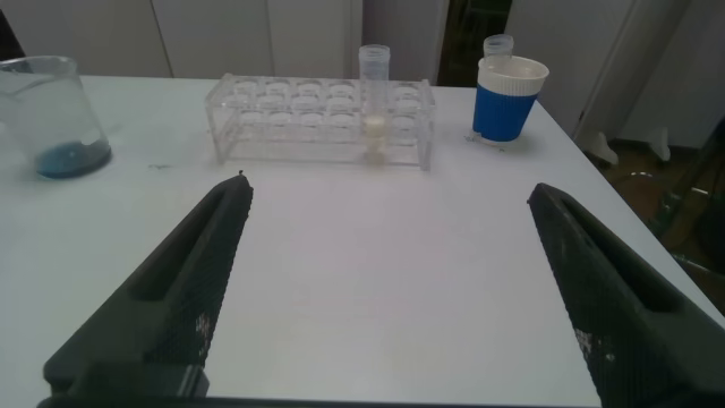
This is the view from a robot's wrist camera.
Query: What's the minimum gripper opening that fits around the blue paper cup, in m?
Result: 0.064 m.
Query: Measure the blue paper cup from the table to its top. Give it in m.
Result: 0.089 m.
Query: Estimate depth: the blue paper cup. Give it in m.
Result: 0.406 m.
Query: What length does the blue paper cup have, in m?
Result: 0.100 m.
